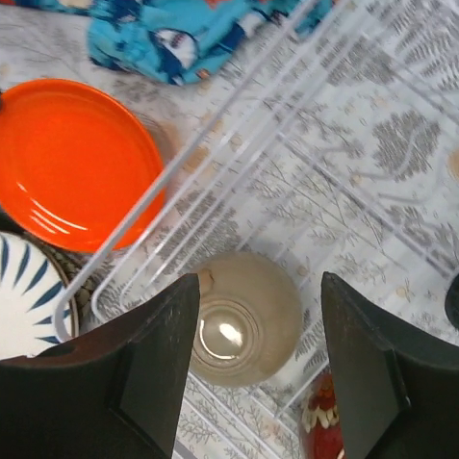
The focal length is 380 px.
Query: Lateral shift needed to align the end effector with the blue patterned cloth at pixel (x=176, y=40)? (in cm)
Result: Best guess: 7.5 centimetres left.
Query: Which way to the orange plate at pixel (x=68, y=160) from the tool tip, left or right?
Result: Left!
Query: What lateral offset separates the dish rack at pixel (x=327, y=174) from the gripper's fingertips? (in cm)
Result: It comes to 5.9 centimetres right.
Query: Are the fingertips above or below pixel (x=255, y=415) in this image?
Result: In the image, the fingertips are above pixel (x=255, y=415).
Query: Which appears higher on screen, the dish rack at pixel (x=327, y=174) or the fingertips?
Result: The dish rack at pixel (x=327, y=174) is higher in the frame.
